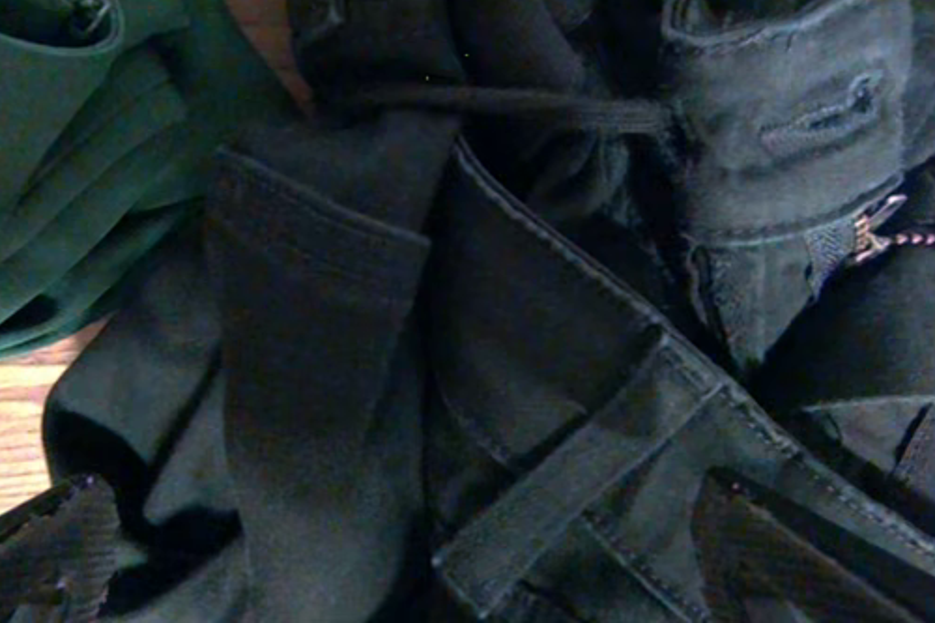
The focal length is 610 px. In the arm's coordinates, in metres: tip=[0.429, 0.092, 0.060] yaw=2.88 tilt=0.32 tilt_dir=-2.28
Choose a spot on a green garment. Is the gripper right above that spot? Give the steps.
Green garment: at (27, 83)
Spot straight below the gripper: (374, 457)
Offset right in the image ≈ -0.050 m
Offset up in the image ≈ 0.062 m
Image right, in the arm's axes = (cos(yaw), sin(yaw)) = (cos(2.88), sin(2.88)) = (-0.966, 0.259)
Image up, in the arm's axes = (-sin(yaw), cos(yaw)) = (-0.259, -0.966)
Move = offset right × image right + offset up × image up = -0.050 × (-0.966, 0.259) + 0.062 × (-0.259, -0.966) = (0.032, -0.073) m
Target = tip + move = (0.429, 0.092) + (0.032, -0.073) = (0.461, 0.019) m
Length of the move = √(0.032² + (-0.073)²) = 0.080 m
Lined up (within 0.02 m)? 0.080 ≥ 0.02, so no
